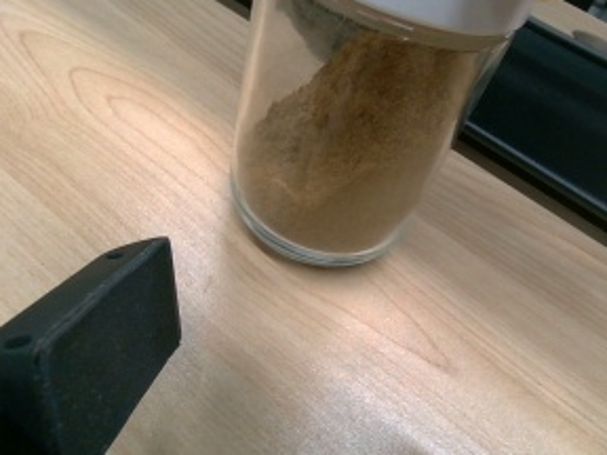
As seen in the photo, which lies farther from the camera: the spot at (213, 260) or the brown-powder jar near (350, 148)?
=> The spot at (213, 260).
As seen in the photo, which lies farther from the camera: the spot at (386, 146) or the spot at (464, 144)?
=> The spot at (464, 144).
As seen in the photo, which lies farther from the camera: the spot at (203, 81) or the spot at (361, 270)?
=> The spot at (203, 81).
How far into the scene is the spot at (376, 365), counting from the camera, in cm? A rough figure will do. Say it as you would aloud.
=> Nine centimetres.
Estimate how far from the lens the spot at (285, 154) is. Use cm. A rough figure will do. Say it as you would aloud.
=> Nine centimetres.
